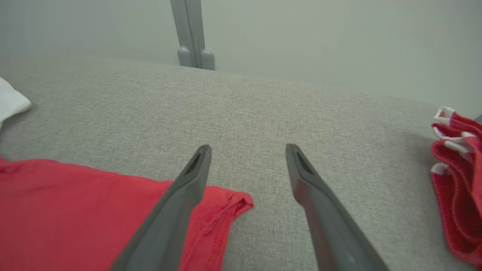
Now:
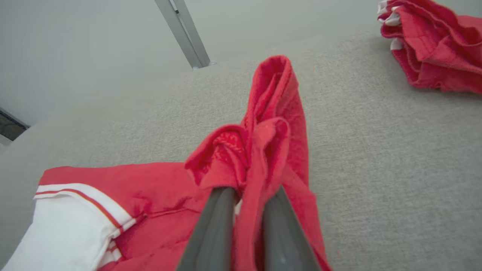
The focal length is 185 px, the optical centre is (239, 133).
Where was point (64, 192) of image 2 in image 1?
out of view
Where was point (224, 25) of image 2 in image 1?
[234, 13]
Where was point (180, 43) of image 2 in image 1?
[173, 11]
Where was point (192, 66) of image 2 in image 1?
[179, 44]
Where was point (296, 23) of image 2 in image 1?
[313, 47]
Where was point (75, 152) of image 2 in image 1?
out of view
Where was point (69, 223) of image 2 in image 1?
out of view
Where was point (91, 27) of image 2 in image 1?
out of view
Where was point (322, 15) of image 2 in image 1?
[343, 50]
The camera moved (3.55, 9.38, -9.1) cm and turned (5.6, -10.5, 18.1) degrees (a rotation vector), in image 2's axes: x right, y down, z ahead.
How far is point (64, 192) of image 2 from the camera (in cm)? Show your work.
In image 1: out of view, so can't triangulate
Depth by eye ≈ 19.9 cm
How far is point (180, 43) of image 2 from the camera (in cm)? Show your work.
In image 1: (173, 11)
Lens distortion: small
Corrected for the turn = (173, 11) rotated by (-5.6, 10.5, -18.1) degrees = (183, 60)
Parallax in y = 60 - 43 = 17 px
Pixels from centre = 60 - 133 = -73 px
Depth = (focal length * move down - pixels from centre * move ahead) / parallax = (185 * 9.38 - (-73) * (-9.1)) / 17 = (1735.3 - 664.3) / 17 = 1071 / 17 = 63.0 cm
